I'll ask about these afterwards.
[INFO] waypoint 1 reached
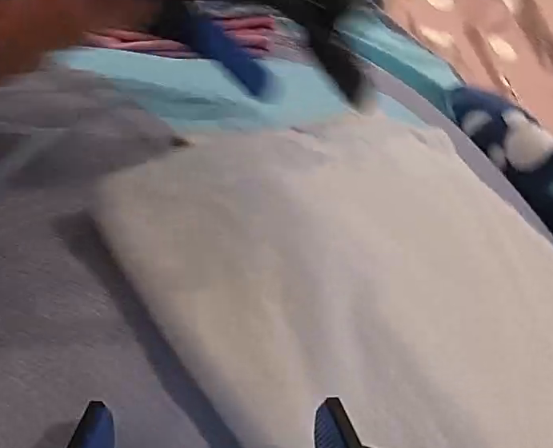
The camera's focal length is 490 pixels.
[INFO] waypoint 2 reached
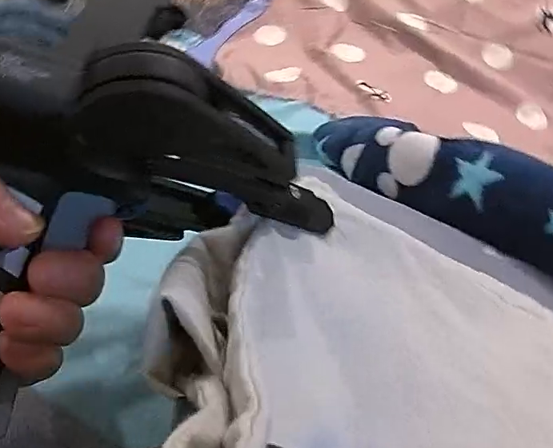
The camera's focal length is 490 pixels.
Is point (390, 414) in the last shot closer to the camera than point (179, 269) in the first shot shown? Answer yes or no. No.
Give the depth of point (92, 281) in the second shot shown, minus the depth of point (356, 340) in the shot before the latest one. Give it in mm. -26
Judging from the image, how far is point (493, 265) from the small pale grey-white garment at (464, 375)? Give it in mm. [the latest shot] 164
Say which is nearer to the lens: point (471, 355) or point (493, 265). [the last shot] point (471, 355)
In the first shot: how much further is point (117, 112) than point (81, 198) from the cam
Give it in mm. 53
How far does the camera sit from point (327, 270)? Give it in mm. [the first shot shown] 188
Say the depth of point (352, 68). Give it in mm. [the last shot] 945
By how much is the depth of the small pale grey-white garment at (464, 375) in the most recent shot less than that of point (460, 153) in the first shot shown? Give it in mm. 172
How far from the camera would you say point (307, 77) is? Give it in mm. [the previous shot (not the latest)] 401
